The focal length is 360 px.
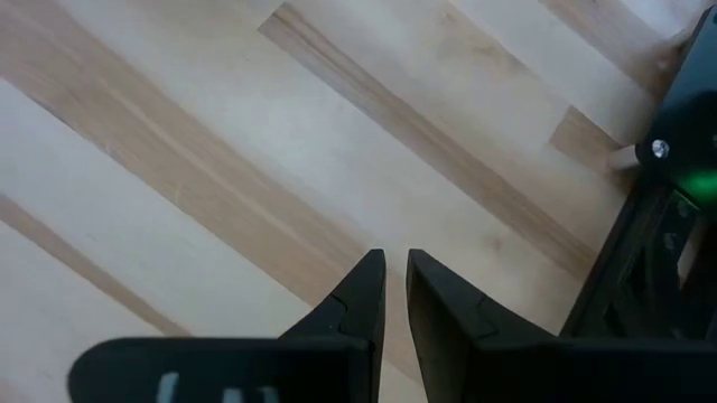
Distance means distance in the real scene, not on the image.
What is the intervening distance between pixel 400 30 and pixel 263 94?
3.21 inches

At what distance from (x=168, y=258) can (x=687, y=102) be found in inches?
10.78

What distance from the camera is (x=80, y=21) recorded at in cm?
16.1

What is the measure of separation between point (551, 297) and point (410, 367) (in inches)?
3.27

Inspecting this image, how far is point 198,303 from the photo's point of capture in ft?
0.502

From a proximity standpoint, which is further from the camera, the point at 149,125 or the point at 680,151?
the point at 680,151

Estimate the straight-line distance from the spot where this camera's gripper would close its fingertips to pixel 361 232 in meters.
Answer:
0.065

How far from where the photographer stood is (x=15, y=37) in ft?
0.507

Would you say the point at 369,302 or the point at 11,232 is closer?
the point at 369,302

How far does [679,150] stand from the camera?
187 mm

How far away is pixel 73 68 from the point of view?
0.516 ft

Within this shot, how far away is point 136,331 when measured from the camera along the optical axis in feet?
0.481

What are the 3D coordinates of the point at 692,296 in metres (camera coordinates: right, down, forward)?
(0.176, 0.051, 0.192)

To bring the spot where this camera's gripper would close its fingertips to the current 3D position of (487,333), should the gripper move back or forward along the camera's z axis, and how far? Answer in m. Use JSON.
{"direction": "back", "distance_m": 0.049}

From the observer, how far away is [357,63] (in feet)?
0.611

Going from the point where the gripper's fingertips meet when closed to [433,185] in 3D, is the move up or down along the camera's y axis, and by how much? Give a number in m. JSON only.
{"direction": "up", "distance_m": 0.027}

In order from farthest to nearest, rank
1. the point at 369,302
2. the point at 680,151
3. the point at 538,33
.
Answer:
the point at 538,33, the point at 680,151, the point at 369,302

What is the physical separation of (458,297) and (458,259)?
11.1 centimetres

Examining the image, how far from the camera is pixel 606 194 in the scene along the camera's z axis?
0.672ft

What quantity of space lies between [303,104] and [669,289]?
7.63 inches

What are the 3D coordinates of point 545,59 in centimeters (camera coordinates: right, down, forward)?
(10.6, -8.3, 21.1)

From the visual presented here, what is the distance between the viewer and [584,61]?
0.711 ft

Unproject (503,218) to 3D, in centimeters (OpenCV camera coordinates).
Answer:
(7.3, 0.9, 18.9)

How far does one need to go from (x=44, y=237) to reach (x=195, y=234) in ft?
0.188

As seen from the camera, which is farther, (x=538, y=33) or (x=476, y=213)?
(x=538, y=33)

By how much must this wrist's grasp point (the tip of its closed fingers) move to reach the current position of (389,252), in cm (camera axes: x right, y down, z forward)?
(0.2, 0.6, 6.5)

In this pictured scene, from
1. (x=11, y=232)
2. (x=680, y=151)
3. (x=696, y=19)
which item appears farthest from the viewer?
(x=696, y=19)
